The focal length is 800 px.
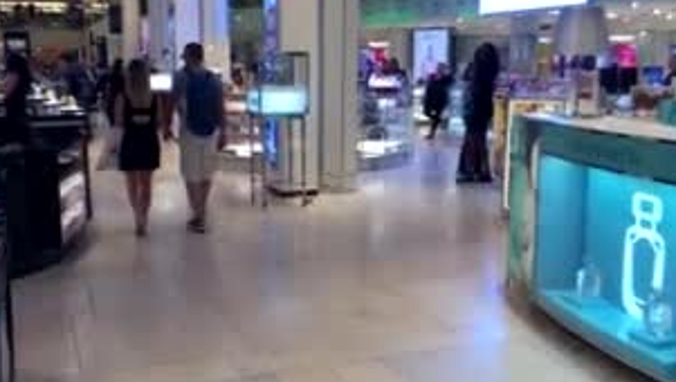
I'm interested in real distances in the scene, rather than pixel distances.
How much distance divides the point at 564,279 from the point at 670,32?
25093 millimetres

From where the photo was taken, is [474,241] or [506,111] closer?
[474,241]

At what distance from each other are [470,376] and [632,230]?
3.84 feet

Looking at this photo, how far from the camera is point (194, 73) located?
22.1 feet

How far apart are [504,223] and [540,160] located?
2590 millimetres

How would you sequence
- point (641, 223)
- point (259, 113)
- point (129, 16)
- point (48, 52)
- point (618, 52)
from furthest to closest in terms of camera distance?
point (48, 52) → point (129, 16) → point (618, 52) → point (259, 113) → point (641, 223)

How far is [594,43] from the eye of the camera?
20239mm

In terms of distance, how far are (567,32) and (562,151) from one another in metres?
17.1

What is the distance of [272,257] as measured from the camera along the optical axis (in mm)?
6079

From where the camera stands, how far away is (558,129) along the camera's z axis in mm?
4546

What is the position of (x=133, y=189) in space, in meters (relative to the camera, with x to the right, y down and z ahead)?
(-1.74, -0.01, 6.79)

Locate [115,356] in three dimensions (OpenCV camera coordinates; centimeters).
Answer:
(-114, 84, 409)

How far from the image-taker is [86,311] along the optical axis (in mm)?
4795

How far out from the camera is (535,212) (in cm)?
473

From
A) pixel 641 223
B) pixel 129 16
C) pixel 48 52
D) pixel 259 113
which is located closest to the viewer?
pixel 641 223

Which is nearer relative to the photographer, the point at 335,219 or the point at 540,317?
the point at 540,317

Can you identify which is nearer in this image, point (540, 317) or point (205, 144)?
point (540, 317)

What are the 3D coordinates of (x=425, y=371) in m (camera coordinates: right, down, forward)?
(0.43, 0.88, 3.91)

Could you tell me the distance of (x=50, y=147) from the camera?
5.90 metres

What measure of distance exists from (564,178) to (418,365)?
1.48m

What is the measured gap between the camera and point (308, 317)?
15.4 feet

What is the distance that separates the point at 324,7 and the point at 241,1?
27.9 m

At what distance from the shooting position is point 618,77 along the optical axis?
9684mm
